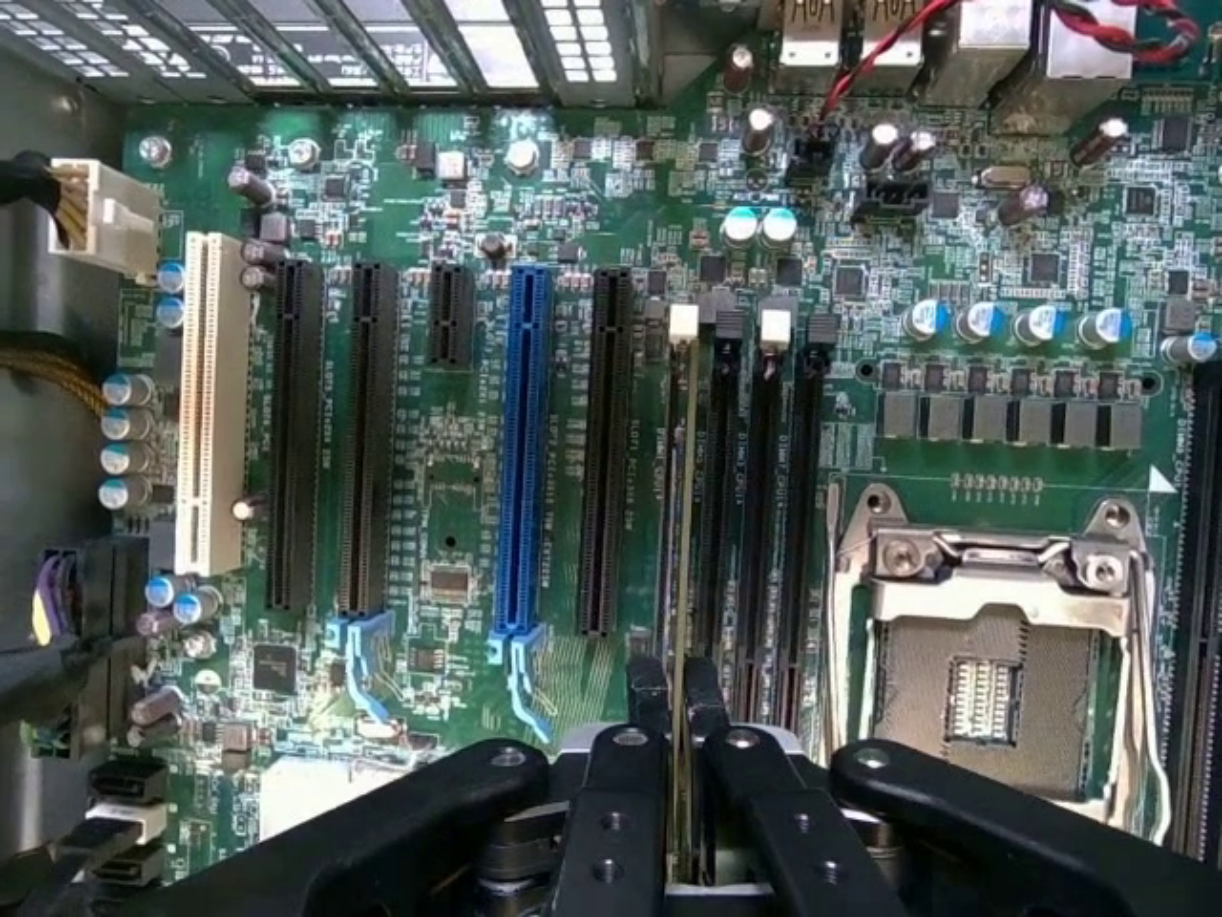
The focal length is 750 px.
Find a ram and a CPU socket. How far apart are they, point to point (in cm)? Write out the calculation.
Ram: at (680, 497), depth ≈ 18.6 cm
CPU socket: at (984, 669), depth ≈ 18.2 cm
Gap in the image plane ≈ 8.5 cm
Depth gap = 18.6 - 18.2 = 0.4 cm
Total distance = √(gap in the image plane² + depth gap²) = √(8.5² + 0.4²) = 8.5 cm
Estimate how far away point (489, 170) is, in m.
0.192
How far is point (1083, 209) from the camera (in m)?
0.179
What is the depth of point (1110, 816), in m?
0.179
